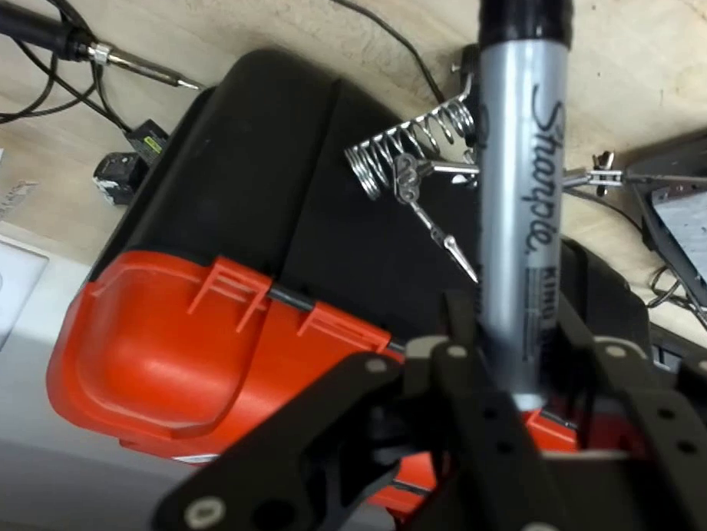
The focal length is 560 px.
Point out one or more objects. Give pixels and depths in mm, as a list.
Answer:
- marker [522, 185]: 130 mm

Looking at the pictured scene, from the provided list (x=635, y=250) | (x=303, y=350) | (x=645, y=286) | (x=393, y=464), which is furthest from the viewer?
(x=645, y=286)

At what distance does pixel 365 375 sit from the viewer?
0.381 ft

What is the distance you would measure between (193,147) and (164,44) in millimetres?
124

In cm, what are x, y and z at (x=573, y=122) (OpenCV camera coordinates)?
(14.0, -9.1, 34.9)

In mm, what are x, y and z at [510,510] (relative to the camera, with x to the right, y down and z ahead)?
(20, 32, 71)

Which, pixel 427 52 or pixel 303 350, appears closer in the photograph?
pixel 303 350

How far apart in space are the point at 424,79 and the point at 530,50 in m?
0.236

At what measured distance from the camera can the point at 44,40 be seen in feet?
1.228

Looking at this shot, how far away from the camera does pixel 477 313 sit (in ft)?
0.485

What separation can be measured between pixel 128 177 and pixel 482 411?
45.6cm

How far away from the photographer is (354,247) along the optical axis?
30.1 cm

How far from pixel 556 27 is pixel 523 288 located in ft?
0.197

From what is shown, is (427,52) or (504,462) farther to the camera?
(427,52)

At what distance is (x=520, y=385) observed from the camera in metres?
0.141

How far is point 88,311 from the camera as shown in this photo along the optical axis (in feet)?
0.979

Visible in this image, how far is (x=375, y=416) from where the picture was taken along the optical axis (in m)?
0.114

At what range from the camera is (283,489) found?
0.288 feet
